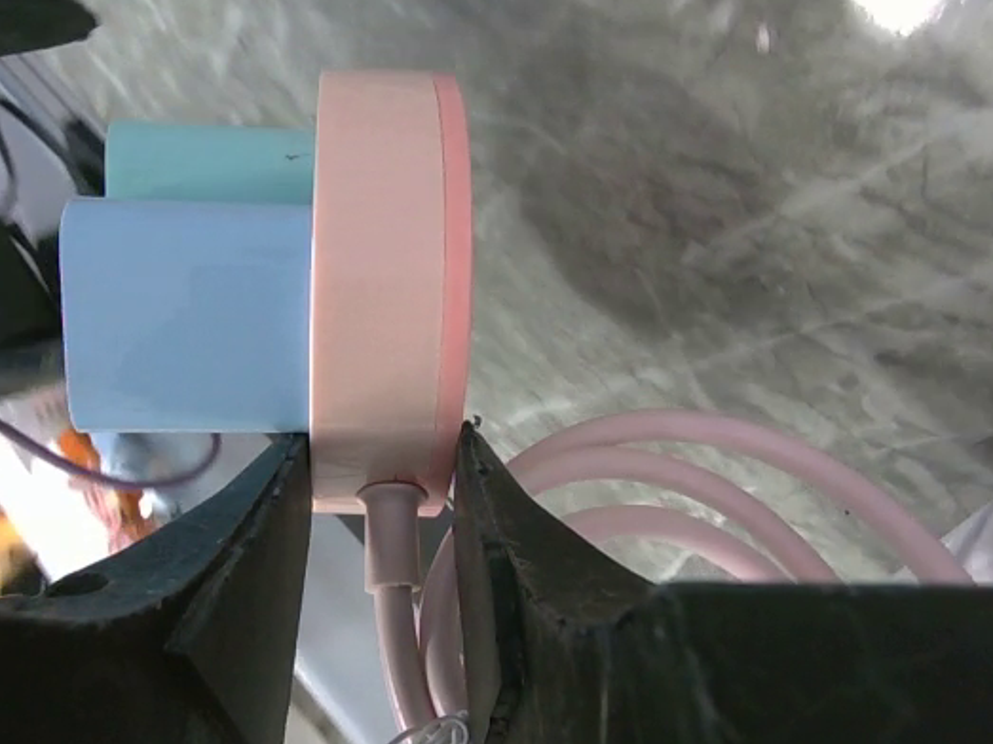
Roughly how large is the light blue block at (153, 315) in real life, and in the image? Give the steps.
Actual span ≈ 4.1 cm
Edges: (64, 314), (309, 317)
Span in pixels = √((309 − 64)² + (317 − 314)²) = 245 px
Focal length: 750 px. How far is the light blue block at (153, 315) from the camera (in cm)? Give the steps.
Distance = focal length × actual span / span in pixels = 750 × 4.1 / 245 = 12.6 cm
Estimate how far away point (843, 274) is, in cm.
17.0
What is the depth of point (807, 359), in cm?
18.7
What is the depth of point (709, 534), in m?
0.193
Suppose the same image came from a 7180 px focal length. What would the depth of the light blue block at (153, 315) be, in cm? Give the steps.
Distance = focal length × actual span / span in pixels = 7180 × 4.1 / 245 = 120.2 cm
